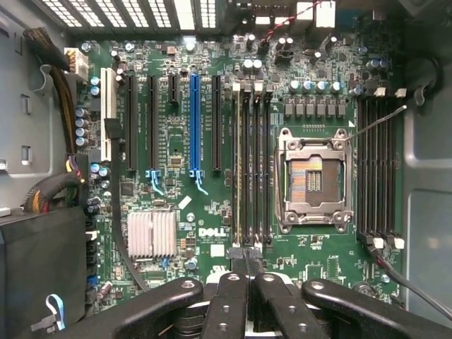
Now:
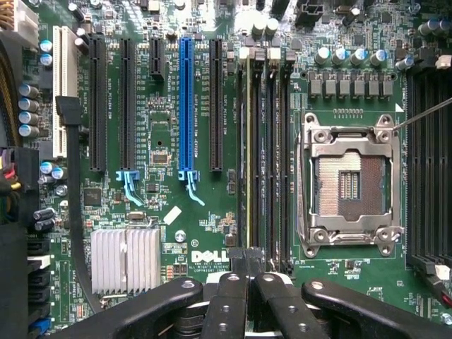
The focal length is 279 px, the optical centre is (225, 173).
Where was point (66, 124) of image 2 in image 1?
[110, 138]
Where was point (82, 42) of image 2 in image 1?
[121, 78]
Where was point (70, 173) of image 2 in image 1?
[113, 172]
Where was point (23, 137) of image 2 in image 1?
[78, 146]
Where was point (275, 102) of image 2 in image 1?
[259, 120]
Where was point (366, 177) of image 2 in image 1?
[326, 175]
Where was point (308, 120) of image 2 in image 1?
[284, 133]
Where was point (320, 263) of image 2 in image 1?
[293, 237]
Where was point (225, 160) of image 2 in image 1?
[223, 162]
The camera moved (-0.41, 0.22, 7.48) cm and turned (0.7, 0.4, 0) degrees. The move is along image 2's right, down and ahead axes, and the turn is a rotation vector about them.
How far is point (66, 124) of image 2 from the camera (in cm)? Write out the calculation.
Same point in image 1: (110, 138)
Lens distortion: small
With the camera's turn undone = (110, 138) rotated by (-0.7, -0.4, 0) degrees = (108, 141)
Disparity in x = 108 - 66 = 42 px
Pixels from centre = 108 - 225 = -117 px
Depth = (focal length * move right - pixels from centre * move ahead) / disparity = (279 * (-0.41) - (-117) * 7.48) / 42 = (-114.39 - (-875.16)) / 42 = 760.77 / 42 = 18.1 cm
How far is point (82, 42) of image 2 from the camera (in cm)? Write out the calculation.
Same point in image 1: (121, 78)
Lens distortion: small
With the camera's turn undone = (121, 78) rotated by (-0.7, -0.4, 0) degrees = (119, 82)
Disparity in y = 82 - 42 = 40 px
Pixels from centre = 82 - 173 = -91 px
Depth = (focal length * move down - pixels from centre * move ahead) / disparity = (279 * 0.22 - (-91) * 7.48) / 40 = (61.38 - (-680.68)) / 40 = 742.06 / 40 = 18.6 cm
